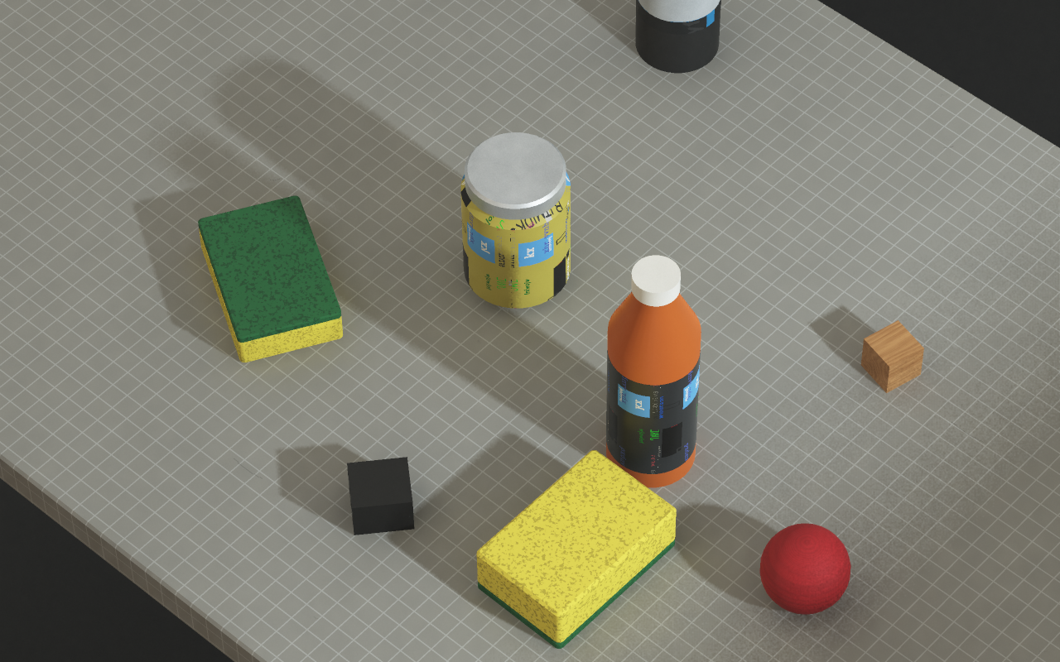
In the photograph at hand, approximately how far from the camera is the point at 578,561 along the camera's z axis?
7.096 ft

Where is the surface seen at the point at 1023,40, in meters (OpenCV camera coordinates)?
(0.486, -0.285, 3.416)

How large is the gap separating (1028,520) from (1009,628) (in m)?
0.085

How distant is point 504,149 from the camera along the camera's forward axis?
7.499 feet

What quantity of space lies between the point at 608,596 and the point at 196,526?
0.271m

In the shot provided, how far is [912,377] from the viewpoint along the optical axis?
2298mm

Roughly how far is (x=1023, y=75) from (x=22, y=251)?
4.339 ft

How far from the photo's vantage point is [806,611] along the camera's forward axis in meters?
2.160

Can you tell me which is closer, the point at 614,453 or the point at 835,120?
the point at 614,453

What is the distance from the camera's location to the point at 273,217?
7.725 feet

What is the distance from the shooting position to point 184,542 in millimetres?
2222

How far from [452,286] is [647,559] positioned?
0.876ft

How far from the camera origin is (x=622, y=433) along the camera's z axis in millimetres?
2212

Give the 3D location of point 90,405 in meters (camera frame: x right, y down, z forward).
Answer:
(-0.290, 0.049, 2.292)

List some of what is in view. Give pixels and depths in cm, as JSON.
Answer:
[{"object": "jar", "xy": [516, 220], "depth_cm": 226.8}, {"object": "sponge", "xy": [270, 279], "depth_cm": 232.1}]

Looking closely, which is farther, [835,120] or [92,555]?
[92,555]

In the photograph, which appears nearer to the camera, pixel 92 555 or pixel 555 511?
pixel 555 511

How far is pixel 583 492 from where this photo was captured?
2.196m
